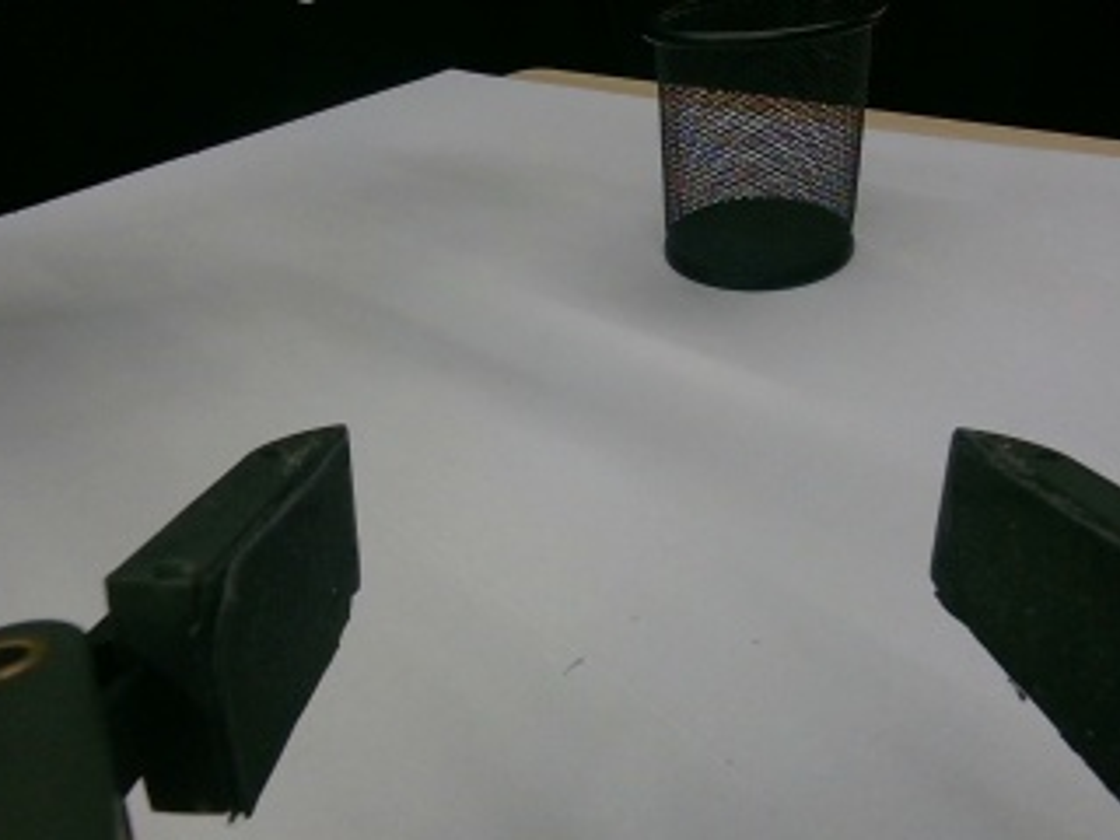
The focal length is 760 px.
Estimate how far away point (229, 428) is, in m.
0.28
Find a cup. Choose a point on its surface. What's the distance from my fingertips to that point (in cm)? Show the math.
Where the fingertips would meet: at (639, 463), depth ≈ 11.2 cm
Cup: at (761, 148), depth ≈ 27.8 cm
Ahead = object depth - fingertip depth = 27.8 - 11.2 = 16.6 cm
Right of the fingertips ≈ 5.8 cm
Down from the fingertips ≈ -10.5 cm
Straight-line distance = √(ahead² + right² + down²) = √(16.6² + 5.8² + (-10.5)²) = 20.5 cm
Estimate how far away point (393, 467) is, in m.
0.25
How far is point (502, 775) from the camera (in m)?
0.16
